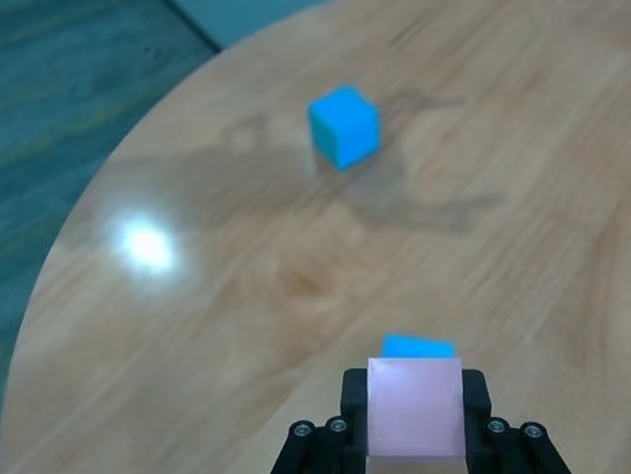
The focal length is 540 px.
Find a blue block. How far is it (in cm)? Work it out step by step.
Pixel: (343, 118)
Endpoints: (327, 95), (363, 157)
Span in the image = √((363 − 327)² + (157 − 95)²) = 72 px
Physical span ≈ 4.2 cm
Distance = focal length × physical span ÷ span in the image = 540 × 4.2 ÷ 72 = 31.5 cm
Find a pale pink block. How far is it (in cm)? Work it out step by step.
Pixel: (415, 393)
Endpoints: (415, 359), (415, 457)
Span in the image = 457 − 359 = 98 px
Physical span ≈ 2.8 cm
Distance = focal length × physical span ÷ span in the image = 540 × 2.8 ÷ 98 = 15.4 cm
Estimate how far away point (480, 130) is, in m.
0.342
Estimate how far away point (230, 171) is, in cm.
32.4
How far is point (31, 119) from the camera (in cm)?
146.6
